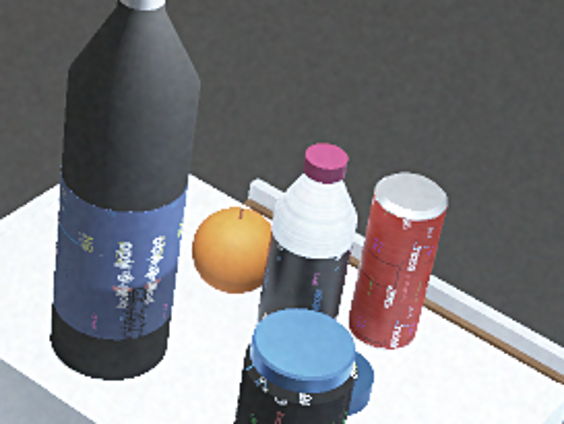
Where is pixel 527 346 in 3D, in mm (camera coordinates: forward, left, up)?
(1515, -218, -119)

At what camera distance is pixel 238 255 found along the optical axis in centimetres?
126.5

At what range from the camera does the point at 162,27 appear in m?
1.069

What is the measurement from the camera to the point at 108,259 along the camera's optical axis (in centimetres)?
114.4

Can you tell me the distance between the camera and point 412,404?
1238 mm

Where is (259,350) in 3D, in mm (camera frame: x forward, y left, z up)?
(1105, 15, -91)

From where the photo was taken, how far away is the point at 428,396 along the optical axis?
49.09 inches

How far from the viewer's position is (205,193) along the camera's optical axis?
1403 mm

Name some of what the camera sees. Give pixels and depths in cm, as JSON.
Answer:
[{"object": "can", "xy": [397, 261], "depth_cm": 122.2}, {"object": "jar", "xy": [294, 398], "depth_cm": 110.0}, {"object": "bottle", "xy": [310, 238], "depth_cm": 118.4}]

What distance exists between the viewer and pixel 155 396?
1.207m

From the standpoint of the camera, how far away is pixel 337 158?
1176mm
